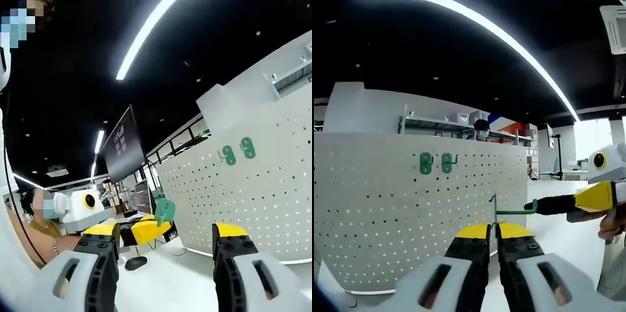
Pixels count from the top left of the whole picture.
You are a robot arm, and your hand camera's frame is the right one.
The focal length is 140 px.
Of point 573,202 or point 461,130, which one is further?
point 461,130

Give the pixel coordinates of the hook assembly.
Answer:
(507, 212)

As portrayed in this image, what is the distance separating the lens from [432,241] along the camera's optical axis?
264mm

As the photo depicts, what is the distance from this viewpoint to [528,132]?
4.756 meters

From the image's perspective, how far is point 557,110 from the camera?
12.637 ft

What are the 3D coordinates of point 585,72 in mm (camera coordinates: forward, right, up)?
(1803, 2450, 1931)

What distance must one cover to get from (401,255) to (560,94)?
3553 millimetres

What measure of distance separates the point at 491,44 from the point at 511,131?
326.9cm

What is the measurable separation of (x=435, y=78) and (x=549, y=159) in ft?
15.088

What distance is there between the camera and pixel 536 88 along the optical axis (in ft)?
9.310

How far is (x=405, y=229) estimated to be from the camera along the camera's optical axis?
0.234 m

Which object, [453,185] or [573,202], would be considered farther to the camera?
[453,185]

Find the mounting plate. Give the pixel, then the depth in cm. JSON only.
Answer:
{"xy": [379, 214], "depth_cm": 20.6}

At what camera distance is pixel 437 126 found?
8.825 feet

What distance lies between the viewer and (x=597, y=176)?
0.144 m

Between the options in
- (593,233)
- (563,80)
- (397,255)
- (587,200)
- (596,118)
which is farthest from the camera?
(596,118)

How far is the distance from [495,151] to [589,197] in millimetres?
343

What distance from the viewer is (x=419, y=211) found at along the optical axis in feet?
0.849

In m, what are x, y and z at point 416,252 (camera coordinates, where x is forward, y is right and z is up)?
(0.237, -0.130, -0.212)
